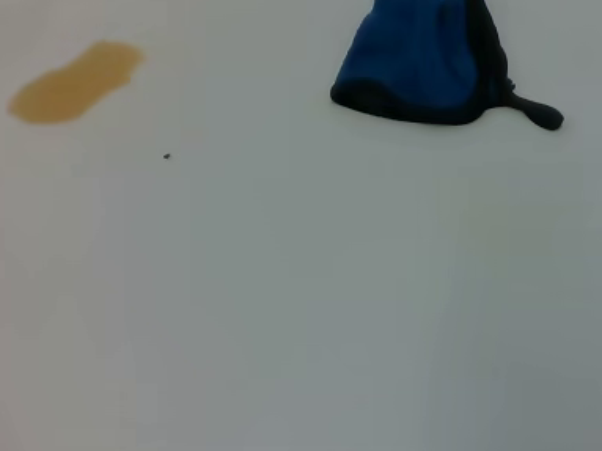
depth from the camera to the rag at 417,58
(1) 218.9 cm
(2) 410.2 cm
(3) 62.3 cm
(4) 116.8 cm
3
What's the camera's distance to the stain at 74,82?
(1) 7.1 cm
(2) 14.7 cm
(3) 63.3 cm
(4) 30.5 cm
3
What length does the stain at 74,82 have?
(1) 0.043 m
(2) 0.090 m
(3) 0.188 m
2
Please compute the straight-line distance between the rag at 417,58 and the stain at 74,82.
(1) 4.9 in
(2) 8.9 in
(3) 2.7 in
2
